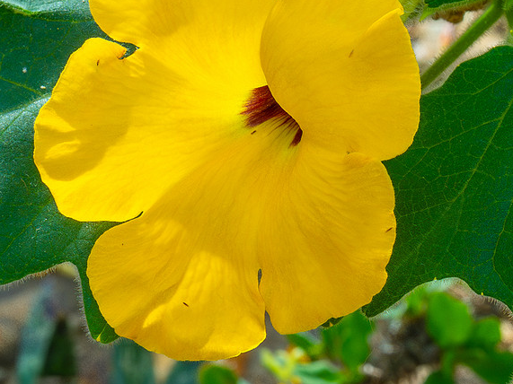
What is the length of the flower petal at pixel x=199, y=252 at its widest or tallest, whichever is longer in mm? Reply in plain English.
Judging from the image, the flower petal at pixel x=199, y=252 is about 43 millimetres long.
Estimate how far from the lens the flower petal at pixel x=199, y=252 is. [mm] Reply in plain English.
From the lens, the flower petal at pixel x=199, y=252 is about 243 millimetres away.
